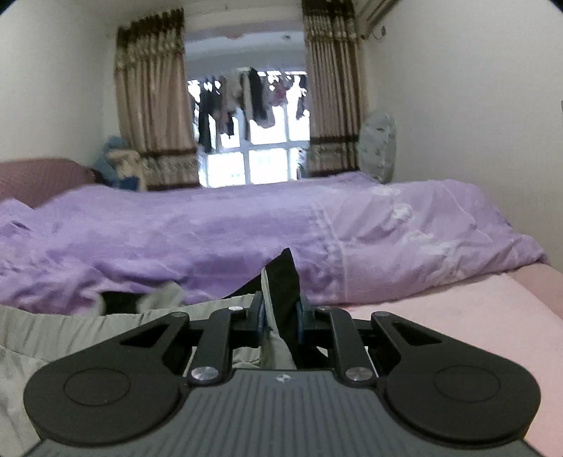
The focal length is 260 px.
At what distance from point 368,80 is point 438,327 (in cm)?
251.7

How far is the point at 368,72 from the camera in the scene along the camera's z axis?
209.3cm

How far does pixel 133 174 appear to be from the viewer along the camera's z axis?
6.824 ft

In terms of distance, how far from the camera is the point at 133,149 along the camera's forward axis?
2.15 metres

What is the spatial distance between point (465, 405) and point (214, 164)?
3.41 m

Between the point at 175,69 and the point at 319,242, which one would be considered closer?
the point at 319,242

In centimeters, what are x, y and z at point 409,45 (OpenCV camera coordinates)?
(93.6, -140.9, 138.7)

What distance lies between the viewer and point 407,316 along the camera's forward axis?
33.4cm

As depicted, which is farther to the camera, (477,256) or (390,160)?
(390,160)

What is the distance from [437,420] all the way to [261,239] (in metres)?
0.46

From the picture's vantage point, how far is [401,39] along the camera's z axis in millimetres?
1457

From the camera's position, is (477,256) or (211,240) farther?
(211,240)

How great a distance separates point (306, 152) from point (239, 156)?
1.10 metres

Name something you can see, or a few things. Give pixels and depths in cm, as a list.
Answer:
- pink sheet [457,316]: 30.7 cm

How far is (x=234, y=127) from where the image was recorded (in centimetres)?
290.5

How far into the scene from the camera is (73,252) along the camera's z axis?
0.54m

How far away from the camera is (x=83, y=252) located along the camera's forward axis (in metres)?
0.54

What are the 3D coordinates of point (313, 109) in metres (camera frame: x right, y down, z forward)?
(0.282, -1.164, 2.201)
